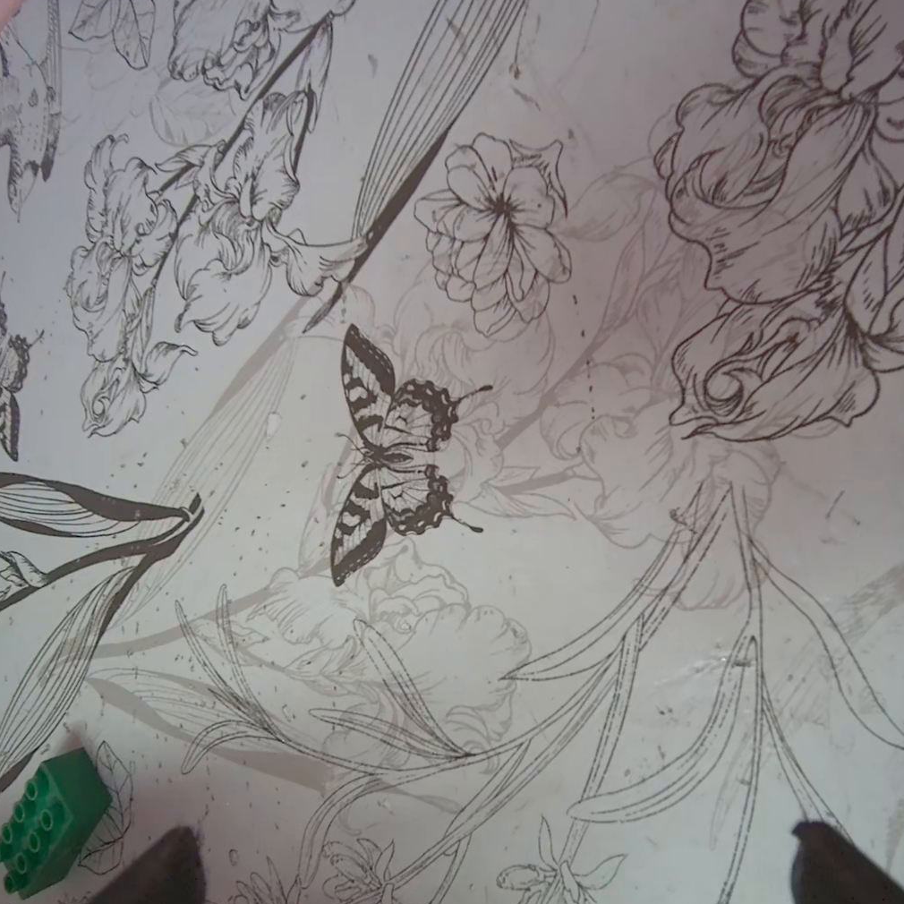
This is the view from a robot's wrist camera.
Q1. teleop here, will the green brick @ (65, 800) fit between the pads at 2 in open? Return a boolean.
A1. true

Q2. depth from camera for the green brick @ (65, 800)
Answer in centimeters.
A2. 28.3 cm

